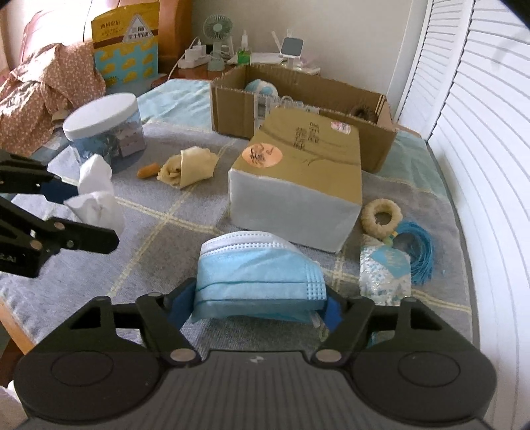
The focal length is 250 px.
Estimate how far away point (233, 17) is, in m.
0.725
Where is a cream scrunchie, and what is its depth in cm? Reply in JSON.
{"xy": [381, 205], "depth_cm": 22.1}
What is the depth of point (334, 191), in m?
0.160
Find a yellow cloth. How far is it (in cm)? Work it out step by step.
Location: (195, 163)
Edges: (181, 150), (193, 183)
Size in the image = √((193 - 181)² + (183 - 150)²) = 35 px
Real size ≈ 3.4 cm
Depth = focal length · real size / size in the image = 250 · 3.4 / 35 = 24.3 cm
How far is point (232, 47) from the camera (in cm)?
77.8
